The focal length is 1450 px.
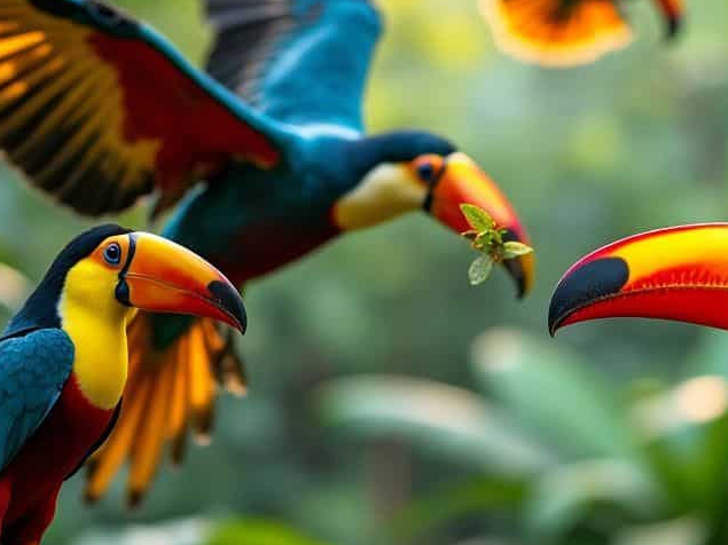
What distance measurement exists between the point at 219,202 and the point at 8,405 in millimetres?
1188

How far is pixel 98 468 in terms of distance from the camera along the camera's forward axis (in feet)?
12.0

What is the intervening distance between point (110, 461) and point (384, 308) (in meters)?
9.40

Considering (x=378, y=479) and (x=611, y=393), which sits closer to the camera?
(x=611, y=393)

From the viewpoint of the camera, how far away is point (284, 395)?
13693 millimetres

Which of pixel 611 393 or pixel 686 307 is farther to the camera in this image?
pixel 611 393

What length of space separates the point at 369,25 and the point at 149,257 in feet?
6.25

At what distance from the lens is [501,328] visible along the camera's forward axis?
13.5 metres

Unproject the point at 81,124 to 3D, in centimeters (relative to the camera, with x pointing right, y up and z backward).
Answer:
(-65, 34, -338)

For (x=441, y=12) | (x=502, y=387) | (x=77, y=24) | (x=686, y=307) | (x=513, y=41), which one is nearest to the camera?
(x=686, y=307)

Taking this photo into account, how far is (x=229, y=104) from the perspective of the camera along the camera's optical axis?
3.15 meters

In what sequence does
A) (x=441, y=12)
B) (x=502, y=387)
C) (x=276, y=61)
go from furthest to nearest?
(x=441, y=12), (x=502, y=387), (x=276, y=61)

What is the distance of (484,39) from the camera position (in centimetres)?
1398

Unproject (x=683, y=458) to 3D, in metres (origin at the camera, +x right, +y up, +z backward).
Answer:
(1.81, -1.06, -8.14)

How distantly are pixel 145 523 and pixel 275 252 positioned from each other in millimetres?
8361

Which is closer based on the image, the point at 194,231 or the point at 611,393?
the point at 194,231

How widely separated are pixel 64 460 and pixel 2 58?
110cm

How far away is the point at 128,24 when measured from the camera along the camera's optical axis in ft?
10.0

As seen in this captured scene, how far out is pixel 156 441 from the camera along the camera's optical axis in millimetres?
3750

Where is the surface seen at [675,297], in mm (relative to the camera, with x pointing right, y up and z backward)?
(545, -44, -2506)

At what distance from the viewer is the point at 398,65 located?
12007mm

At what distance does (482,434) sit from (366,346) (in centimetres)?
360

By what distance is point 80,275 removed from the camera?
98.1 inches
